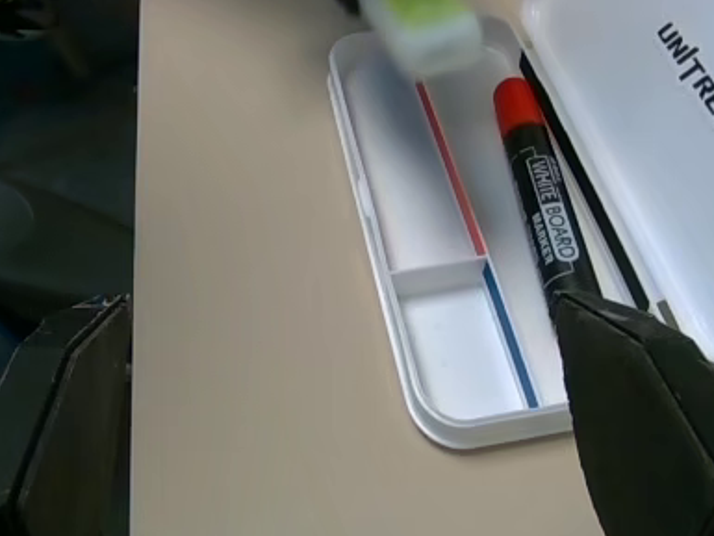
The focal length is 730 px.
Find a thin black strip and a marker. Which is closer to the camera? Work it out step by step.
Thin black strip: pixel (525, 65), depth ≈ 31.9 cm
Marker: pixel (559, 245), depth ≈ 25.5 cm
Depths: 25.5 < 31.9
Closer to the camera: marker
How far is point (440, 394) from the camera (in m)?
0.245
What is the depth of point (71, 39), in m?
1.617
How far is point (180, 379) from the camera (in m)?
0.260
